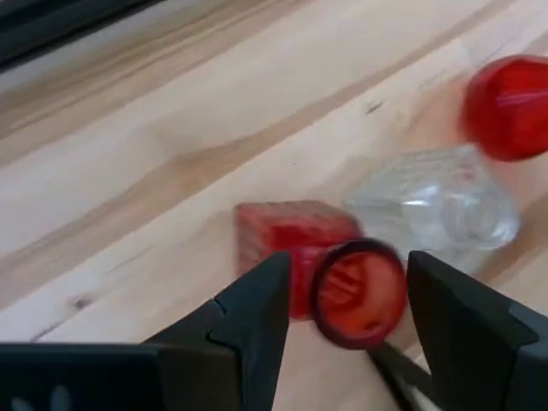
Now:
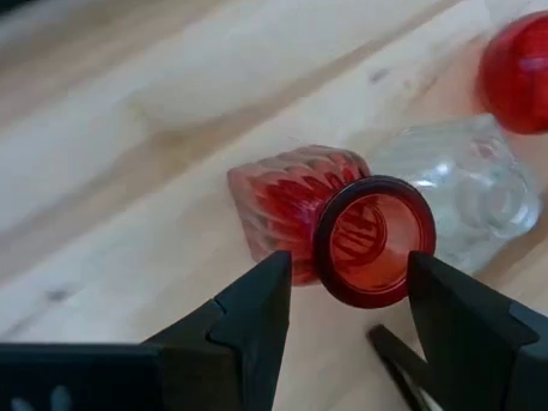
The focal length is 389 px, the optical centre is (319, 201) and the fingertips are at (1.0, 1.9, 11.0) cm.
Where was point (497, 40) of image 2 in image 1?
[477, 78]
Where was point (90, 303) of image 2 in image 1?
[105, 313]
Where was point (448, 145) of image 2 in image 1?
[435, 171]
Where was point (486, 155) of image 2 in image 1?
[468, 178]
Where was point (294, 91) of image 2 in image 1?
[300, 120]
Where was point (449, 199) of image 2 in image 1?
[436, 217]
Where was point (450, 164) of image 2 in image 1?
[437, 187]
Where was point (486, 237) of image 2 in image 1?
[470, 250]
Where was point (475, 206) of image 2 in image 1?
[459, 223]
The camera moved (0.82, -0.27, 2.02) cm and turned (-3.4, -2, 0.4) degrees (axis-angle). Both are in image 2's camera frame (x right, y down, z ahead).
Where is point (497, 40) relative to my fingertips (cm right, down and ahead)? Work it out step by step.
Same point in image 1: (477, 78)
Lens distortion: small
Without the rotation = (477, 78) rotated by (3.4, 2, -0.4) degrees = (496, 49)
Disparity in y = 49 - 40 = 9 px, too small to triangulate
Depth ≈ 21.9 cm
Right of the camera ≈ 10.1 cm
Down from the camera ≈ -9.2 cm
Offset = (right, down, depth) - fingertips = (10.1, -9.2, 21.9) - (1.0, 1.9, 11.0) = (9.1, -11.1, 10.9) cm
Between the fingers? no
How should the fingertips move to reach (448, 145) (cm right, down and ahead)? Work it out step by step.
Same point in image 1: (435, 171)
Lens distortion: small
Without the rotation = (435, 171) rotated by (3.4, 2, -0.4) degrees = (450, 146)
Disparity in x = 450 - 448 = 2 px, too small to triangulate
Depth ≈ 16.3 cm
Right of the camera = (x - centre x) * depth / focal length = (448 - 319) * 16.3 / 389 = 5.4 cm
Down from the camera = (y - centre y) * depth / focal length = (145 - 201) * 16.3 / 389 = -2.3 cm
Offset = (right, down, depth) - fingertips = (5.4, -2.3, 16.3) - (1.0, 1.9, 11.0) = (4.4, -4.2, 5.3) cm
Between the fingers? no
